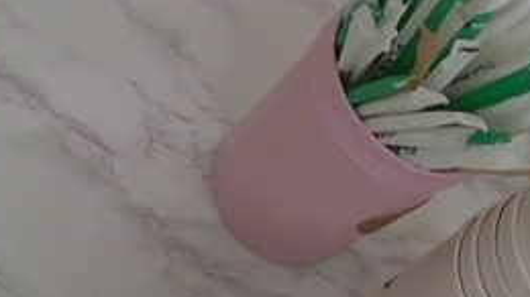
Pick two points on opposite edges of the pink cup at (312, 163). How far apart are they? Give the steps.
True span ~ 9.5 cm
Edge pixels: (264, 99), (366, 233)
Span in the image = sqrt((366 - 264)**2 + (233 - 99)**2) = 168 px
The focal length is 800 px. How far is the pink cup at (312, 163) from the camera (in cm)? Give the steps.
Distance = focal length * true span / span in the image = 800 * 9.5 / 168 = 45.2 cm
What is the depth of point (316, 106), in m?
0.39
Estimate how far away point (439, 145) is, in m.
0.34
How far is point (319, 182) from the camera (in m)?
0.42
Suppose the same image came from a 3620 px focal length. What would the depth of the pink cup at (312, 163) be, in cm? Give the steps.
Distance = focal length * true span / span in the image = 3620 * 9.5 / 168 = 204.7 cm
